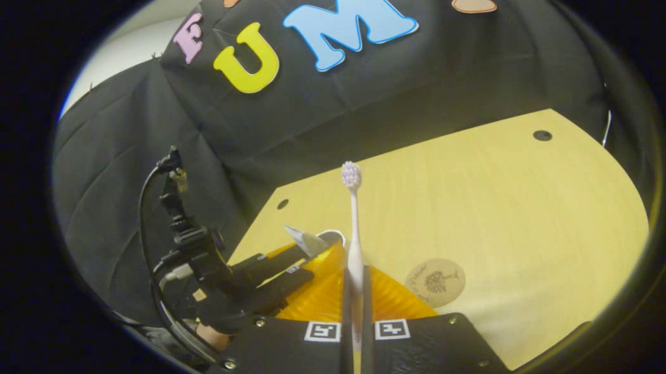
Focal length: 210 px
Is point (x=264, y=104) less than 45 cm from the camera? No.
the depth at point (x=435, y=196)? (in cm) 39.7
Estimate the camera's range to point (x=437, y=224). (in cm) 34.1
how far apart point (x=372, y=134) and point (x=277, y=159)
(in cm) 47.9
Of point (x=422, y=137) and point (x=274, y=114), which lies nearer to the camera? point (x=422, y=137)
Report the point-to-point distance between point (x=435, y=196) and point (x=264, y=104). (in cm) 72.8
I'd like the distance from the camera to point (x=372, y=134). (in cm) 66.4
